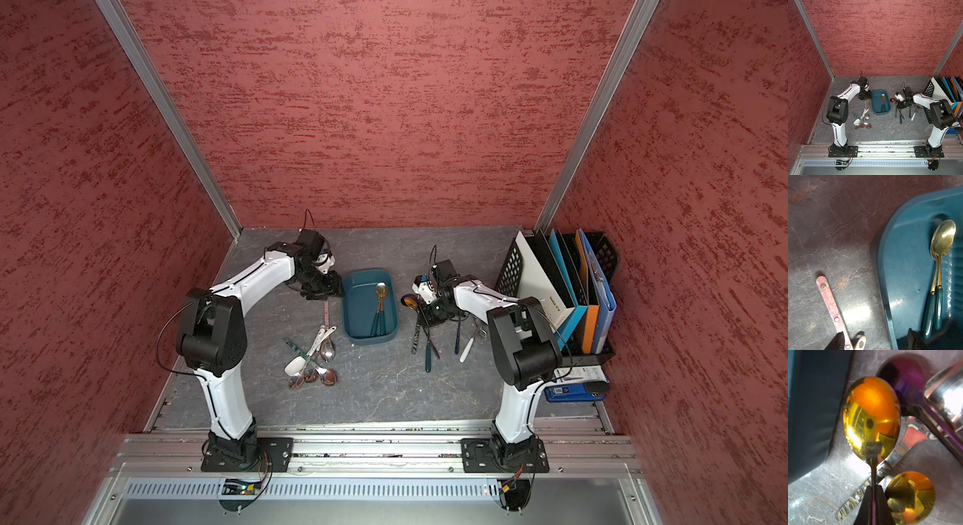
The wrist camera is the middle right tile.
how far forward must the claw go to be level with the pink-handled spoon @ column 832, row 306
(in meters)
0.048 m

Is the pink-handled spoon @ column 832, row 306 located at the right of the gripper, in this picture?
nope

